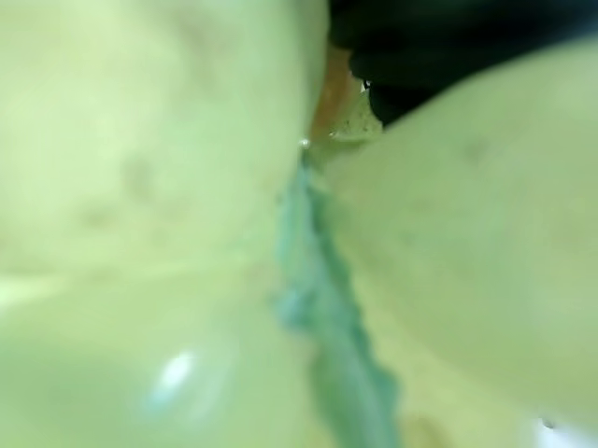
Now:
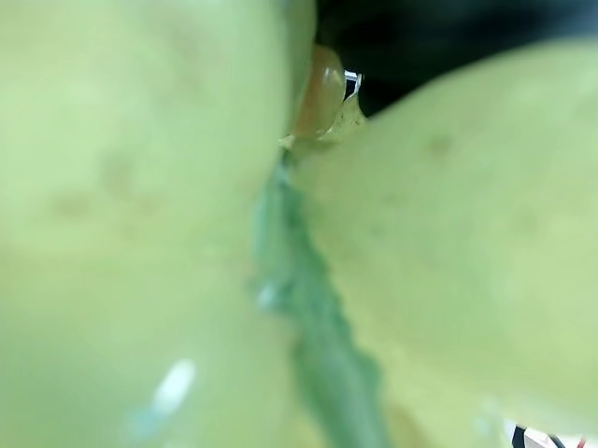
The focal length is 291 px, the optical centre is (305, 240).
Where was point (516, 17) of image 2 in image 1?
on the gripper
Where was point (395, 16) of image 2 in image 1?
on the gripper
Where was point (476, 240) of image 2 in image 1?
out of view
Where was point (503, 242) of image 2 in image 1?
out of view
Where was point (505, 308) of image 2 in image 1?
out of view
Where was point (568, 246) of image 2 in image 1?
out of view
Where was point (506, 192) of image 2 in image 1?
out of view
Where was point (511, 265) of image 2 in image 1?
out of view
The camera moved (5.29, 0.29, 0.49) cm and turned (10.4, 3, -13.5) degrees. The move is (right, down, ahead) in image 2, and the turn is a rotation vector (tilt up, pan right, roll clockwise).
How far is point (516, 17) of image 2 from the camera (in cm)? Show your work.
In image 1: it moves with the camera, so can't triangulate
Depth ~ 5.3 cm
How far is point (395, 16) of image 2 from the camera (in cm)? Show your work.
In image 1: it moves with the camera, so can't triangulate
Depth ~ 6.1 cm
